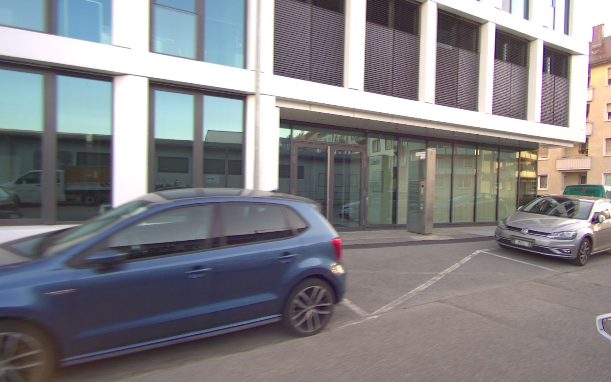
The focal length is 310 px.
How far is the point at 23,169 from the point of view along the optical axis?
1836 cm

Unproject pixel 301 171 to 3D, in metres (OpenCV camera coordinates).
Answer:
(-0.53, -1.72, 26.12)

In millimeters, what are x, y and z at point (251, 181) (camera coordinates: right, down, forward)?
(-1333, -261, 7367)

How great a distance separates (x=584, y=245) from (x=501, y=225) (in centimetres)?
165

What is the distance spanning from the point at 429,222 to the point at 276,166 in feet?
16.7

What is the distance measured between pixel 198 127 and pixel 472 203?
10692 mm

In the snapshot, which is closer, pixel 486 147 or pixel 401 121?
pixel 401 121

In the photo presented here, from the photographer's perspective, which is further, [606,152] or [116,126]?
[606,152]

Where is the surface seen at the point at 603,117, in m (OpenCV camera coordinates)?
(24.55, -6.07, 26.01)

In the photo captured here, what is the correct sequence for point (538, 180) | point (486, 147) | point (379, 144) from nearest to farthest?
point (486, 147) < point (538, 180) < point (379, 144)

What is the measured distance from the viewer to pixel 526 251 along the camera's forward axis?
7712 millimetres

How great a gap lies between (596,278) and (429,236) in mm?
3735

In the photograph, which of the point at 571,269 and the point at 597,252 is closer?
the point at 571,269

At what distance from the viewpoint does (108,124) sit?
6408 mm

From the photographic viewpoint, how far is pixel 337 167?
26957 mm

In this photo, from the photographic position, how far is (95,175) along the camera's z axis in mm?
16912

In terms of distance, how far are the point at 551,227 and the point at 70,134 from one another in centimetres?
2383

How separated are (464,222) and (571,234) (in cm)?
561

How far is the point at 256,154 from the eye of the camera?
23.3 ft

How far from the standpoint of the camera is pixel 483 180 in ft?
150

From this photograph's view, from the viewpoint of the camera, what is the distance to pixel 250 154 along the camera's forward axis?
290 inches

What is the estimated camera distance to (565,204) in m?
9.29

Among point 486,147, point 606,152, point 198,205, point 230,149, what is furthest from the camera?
point 606,152
